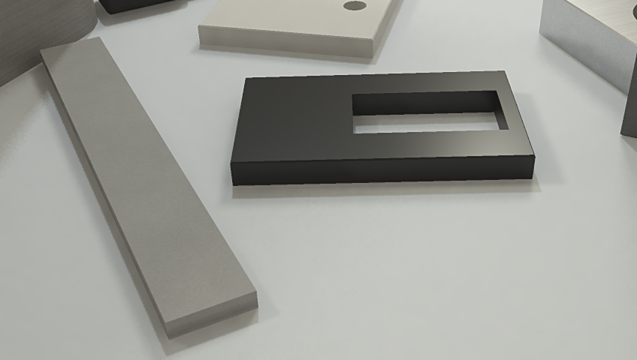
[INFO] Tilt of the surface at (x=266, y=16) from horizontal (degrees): 0
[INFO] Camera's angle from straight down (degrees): 54
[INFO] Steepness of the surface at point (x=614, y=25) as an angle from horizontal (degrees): 1
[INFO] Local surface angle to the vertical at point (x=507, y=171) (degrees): 0
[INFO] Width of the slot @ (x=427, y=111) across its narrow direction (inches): 1
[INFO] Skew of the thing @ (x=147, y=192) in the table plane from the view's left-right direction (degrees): 64
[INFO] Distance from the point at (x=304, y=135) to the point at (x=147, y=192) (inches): 2
